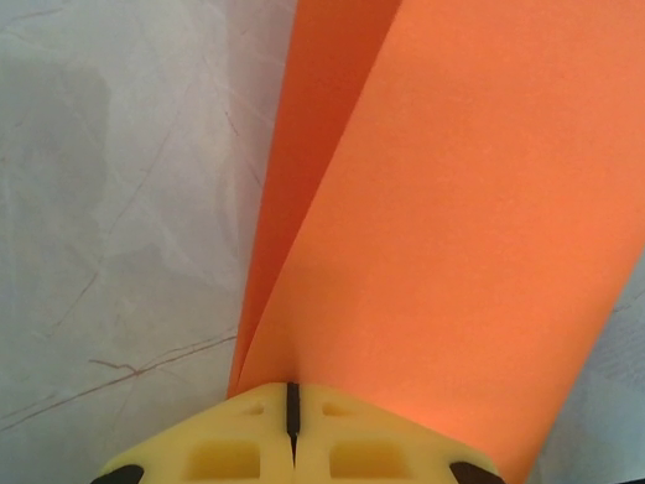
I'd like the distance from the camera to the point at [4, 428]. Approximately 6.8 centimetres.
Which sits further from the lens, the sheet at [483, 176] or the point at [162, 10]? The sheet at [483, 176].
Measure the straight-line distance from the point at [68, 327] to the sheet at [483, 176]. Approximately 8.7 centimetres.
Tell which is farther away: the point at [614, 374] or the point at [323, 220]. The point at [614, 374].
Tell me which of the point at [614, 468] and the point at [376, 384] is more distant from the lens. The point at [614, 468].
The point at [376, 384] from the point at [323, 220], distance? Approximately 4.0 centimetres.
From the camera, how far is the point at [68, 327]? Approximately 7.0 centimetres.
